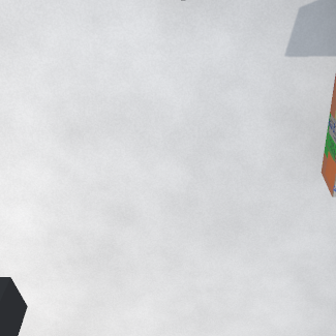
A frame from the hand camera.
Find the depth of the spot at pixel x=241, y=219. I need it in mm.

Its depth is about 220 millimetres.

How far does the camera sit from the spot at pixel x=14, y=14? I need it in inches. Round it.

Approximately 7 inches.

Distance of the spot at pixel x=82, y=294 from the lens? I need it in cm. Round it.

I'd say 25 centimetres.

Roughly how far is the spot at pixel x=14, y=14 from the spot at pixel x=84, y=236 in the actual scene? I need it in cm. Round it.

Estimated: 11 centimetres.

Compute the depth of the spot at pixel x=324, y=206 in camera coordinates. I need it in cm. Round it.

21 centimetres, roughly.

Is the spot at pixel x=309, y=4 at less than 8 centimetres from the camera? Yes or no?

No.

